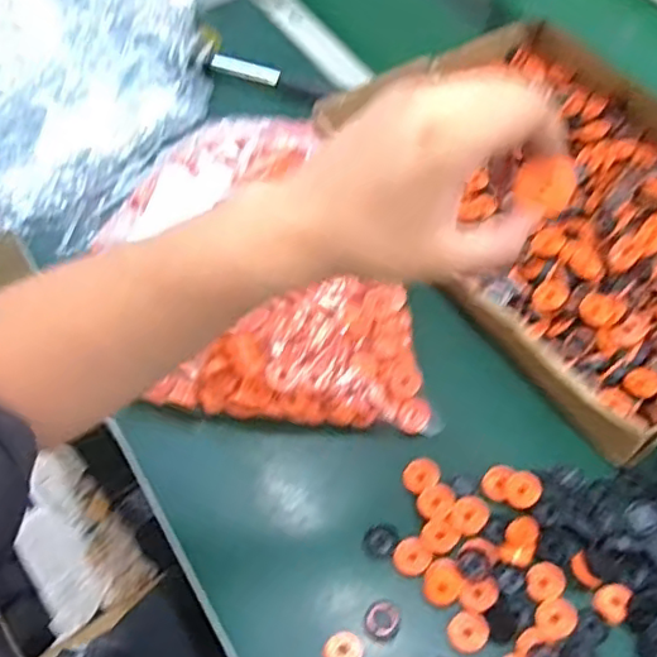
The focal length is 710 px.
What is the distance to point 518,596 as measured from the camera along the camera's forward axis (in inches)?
19.41

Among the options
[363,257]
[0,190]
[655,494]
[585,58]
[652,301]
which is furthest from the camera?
[585,58]

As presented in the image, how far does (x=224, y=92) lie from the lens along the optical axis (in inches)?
33.70

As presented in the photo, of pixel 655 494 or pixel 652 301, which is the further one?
pixel 652 301

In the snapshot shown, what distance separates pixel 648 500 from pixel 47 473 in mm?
994

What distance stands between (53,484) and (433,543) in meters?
0.880

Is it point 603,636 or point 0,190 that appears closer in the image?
point 603,636

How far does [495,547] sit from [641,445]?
139mm

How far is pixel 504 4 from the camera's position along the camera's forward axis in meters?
1.165

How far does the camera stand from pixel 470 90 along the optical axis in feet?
1.022

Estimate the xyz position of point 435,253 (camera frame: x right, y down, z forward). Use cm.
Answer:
(4.9, -3.2, 32.3)

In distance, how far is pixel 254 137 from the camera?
62.8 centimetres

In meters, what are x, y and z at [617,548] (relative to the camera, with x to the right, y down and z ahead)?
(0.212, 0.164, 0.503)

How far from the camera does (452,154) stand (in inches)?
11.92

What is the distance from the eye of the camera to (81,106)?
79.3 centimetres

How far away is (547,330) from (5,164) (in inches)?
22.29

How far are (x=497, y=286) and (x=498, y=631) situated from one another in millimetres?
288

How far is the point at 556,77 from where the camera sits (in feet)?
2.656

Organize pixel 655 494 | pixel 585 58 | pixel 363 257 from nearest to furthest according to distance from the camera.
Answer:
pixel 363 257 < pixel 655 494 < pixel 585 58

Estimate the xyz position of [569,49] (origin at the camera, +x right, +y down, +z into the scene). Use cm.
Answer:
(27.2, -30.9, 82.4)

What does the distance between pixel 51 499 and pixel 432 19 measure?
3.169ft

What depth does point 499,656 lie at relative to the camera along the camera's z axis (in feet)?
1.550

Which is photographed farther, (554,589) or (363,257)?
(554,589)
